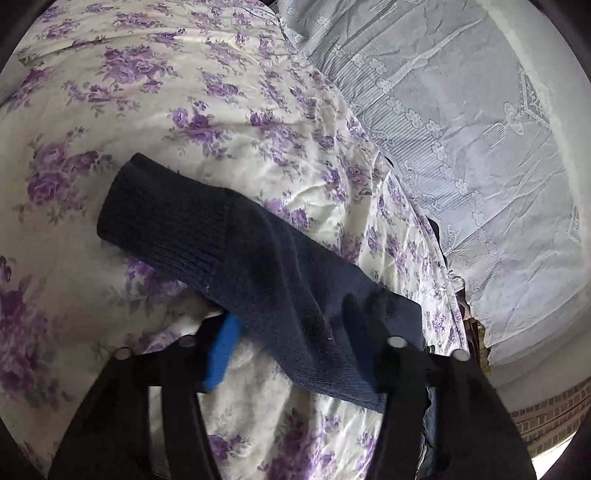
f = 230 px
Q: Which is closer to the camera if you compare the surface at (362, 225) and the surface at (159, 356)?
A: the surface at (159, 356)
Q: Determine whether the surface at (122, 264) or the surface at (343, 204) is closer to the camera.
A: the surface at (122, 264)
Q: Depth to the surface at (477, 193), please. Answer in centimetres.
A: 47.1 centimeters
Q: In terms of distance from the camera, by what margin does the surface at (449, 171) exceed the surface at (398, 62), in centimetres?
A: 8.9 centimeters
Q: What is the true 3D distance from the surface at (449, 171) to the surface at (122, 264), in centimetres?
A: 67.5 centimeters
